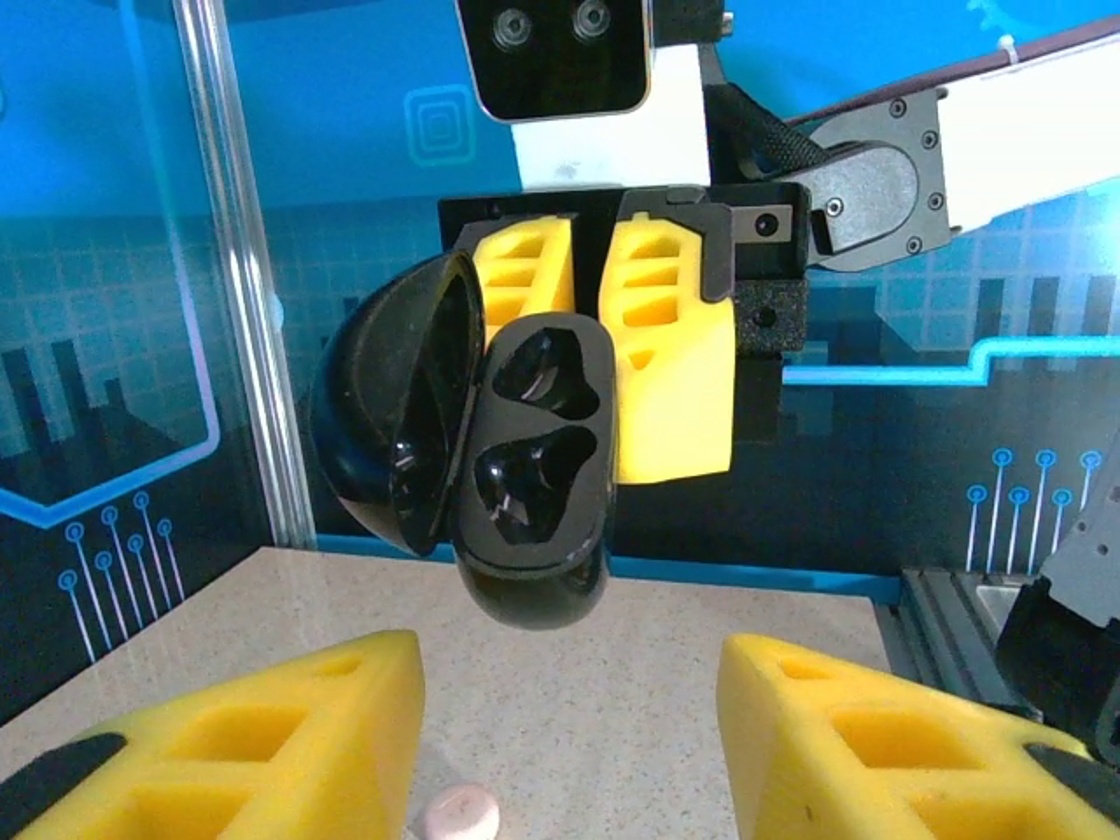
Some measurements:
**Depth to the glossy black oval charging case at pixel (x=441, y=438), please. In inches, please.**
3.5 in

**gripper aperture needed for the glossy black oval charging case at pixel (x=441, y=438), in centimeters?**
4.1 cm

